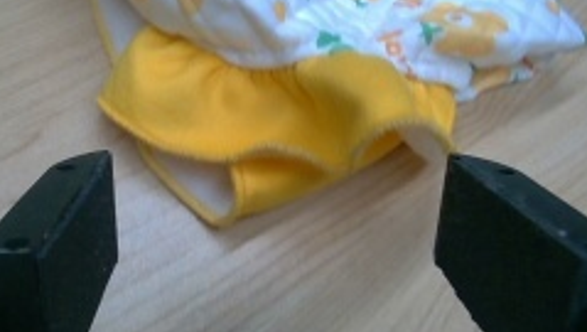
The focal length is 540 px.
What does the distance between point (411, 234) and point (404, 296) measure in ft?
0.064

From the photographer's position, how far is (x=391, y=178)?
17.3cm

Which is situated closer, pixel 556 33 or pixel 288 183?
pixel 288 183

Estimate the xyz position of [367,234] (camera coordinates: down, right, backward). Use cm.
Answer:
(2.0, 2.1, -16.1)

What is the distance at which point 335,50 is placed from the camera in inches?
5.81

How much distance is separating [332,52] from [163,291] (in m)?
0.079

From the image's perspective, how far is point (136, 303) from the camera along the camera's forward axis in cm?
13.6

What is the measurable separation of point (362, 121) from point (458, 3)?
0.075m

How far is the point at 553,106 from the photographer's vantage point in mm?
203

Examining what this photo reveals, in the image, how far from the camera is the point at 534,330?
0.255 ft

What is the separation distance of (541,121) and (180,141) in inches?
5.07

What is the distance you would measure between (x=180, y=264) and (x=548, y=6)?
0.494 feet

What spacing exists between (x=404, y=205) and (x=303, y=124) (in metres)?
0.042

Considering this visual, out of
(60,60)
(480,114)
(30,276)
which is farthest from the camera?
(480,114)

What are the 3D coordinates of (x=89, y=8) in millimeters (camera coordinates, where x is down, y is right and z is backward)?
(-57, -74, -186)

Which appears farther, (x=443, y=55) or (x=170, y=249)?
(x=443, y=55)

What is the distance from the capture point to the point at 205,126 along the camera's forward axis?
15.1 cm

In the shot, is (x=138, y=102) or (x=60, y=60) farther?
(x=60, y=60)

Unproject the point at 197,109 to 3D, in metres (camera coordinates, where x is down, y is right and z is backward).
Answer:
(-0.016, -0.028, -0.152)

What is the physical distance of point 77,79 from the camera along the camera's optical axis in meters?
0.169

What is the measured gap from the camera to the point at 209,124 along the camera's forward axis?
0.498 ft

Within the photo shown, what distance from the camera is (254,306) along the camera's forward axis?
0.142m

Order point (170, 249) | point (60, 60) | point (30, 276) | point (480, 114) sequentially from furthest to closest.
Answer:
point (480, 114)
point (60, 60)
point (170, 249)
point (30, 276)
